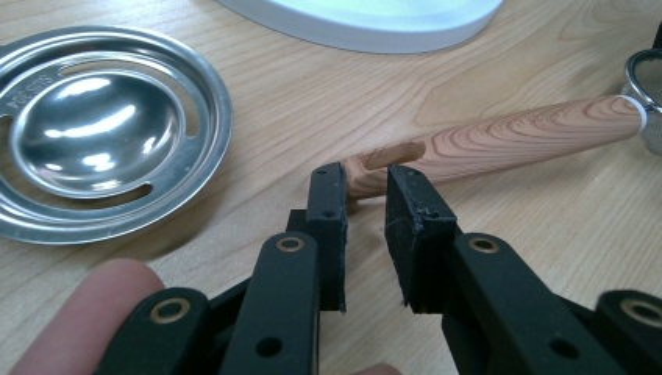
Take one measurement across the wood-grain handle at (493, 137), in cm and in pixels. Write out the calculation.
Physical size ~ 1.8 cm
Opposite edges: (489, 119), (500, 168)
Size in the image = sqrt((500 - 489)**2 + (168 - 119)**2) = 50 px
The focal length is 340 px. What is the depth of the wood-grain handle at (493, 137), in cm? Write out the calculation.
Depth = focal length * physical size / size in the image = 340 * 1.8 / 50 = 12.2 cm
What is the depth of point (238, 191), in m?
0.11
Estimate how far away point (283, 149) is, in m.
0.12
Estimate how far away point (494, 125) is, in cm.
11.6
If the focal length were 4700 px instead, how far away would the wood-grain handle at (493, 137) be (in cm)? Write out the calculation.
Depth = focal length * physical size / size in the image = 4700 * 1.8 / 50 = 169.2 cm
